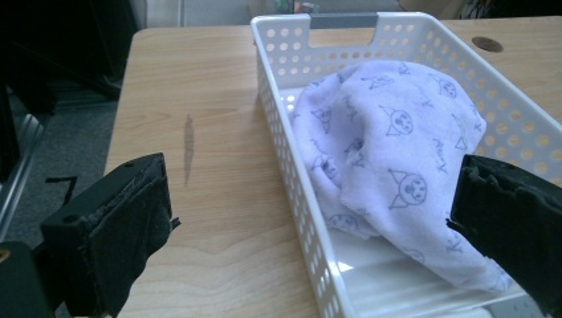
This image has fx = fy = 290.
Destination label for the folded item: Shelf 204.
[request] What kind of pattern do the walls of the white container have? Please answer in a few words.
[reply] Rows of round holes
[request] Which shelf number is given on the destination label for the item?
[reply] The destination label specifies shelf 204.
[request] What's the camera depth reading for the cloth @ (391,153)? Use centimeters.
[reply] 19.9 centimetres
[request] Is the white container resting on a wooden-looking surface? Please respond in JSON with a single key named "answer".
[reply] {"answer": "yes"}
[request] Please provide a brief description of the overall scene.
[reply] A white perforated basket holding a crumpled, pale cloth printed with animal faces stands on a light wood-grain tabletop. Two dark, worn gripper fingers extend into view from the left and right sides. A grey floor and some dark objects are visible beyond the table on the left.
